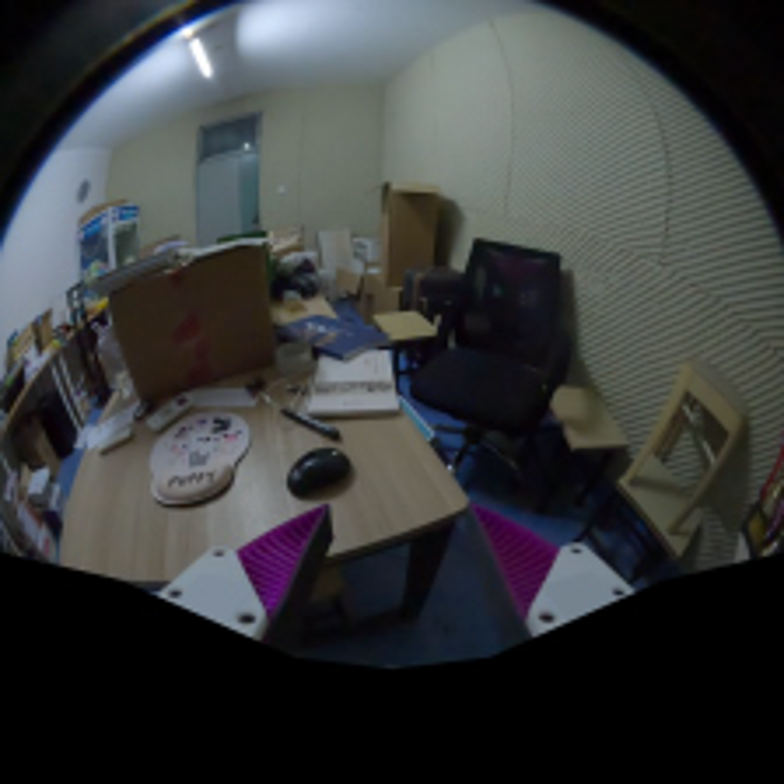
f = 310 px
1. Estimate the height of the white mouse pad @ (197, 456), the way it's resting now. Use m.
roughly 0.023m
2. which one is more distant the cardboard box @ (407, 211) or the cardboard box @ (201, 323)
the cardboard box @ (407, 211)
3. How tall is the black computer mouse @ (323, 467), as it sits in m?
roughly 0.036m
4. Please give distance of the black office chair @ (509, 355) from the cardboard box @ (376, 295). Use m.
roughly 1.504m
